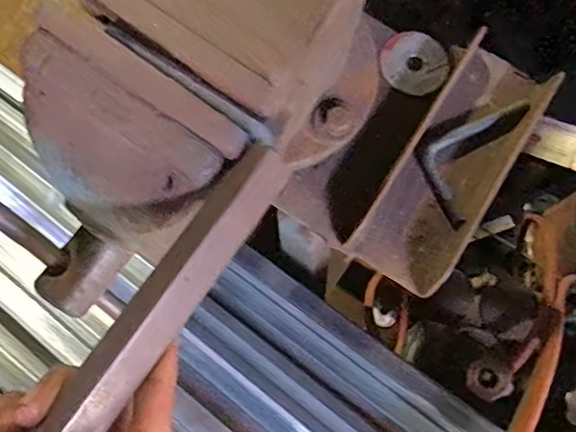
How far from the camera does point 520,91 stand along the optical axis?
0.496m

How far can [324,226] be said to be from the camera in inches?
18.05

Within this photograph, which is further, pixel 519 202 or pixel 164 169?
pixel 519 202

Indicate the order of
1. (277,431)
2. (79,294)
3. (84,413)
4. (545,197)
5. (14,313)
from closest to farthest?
(84,413) < (79,294) < (277,431) < (14,313) < (545,197)

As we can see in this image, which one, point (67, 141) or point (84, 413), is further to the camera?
point (67, 141)

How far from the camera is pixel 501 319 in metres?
0.646

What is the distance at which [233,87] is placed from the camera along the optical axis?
0.910 feet

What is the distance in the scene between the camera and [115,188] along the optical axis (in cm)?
29.4

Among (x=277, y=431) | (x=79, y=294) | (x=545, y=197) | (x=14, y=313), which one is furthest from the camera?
(x=545, y=197)

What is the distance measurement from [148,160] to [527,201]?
3.482 ft

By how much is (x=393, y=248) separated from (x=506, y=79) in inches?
7.62

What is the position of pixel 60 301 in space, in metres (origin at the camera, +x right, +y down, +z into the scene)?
(-0.146, 0.055, 0.350)

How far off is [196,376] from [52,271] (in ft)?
0.634

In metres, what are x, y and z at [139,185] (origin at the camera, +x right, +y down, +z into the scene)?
(-0.078, -0.016, 0.287)

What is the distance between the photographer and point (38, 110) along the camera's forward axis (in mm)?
288

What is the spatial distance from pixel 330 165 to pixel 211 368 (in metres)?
0.214

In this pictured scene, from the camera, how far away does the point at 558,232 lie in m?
1.007

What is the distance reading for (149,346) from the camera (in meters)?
0.242

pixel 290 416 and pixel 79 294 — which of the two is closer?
pixel 79 294

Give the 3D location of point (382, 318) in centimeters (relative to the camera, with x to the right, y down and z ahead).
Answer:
(19.4, 21.0, 112.3)

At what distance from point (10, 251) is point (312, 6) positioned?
0.410m

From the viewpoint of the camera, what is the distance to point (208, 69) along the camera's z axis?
281 millimetres

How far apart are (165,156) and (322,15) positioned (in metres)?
0.134
